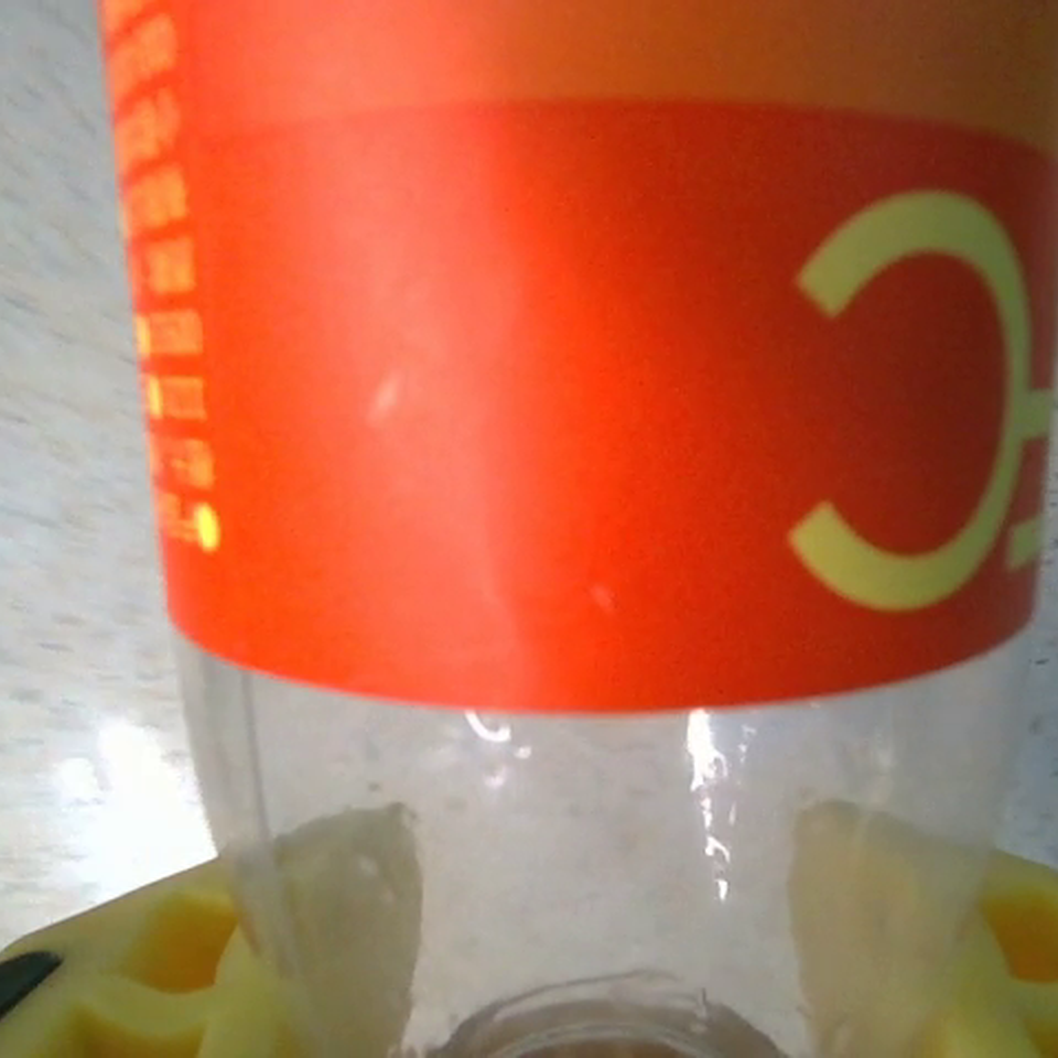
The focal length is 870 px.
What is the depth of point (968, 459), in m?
0.061
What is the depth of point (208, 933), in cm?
6.6
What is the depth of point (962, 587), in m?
0.062
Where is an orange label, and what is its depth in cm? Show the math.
Location: (622, 402)
Opposite edges: (531, 709), (595, 97)
Size in pixels = sqrt((595 - 531)^2 + (709 - 97)^2) = 615 px
Real size ≈ 3.7 cm
Distance = focal length * real size / size in pixels = 870 * 3.7 / 615 = 5.2 cm
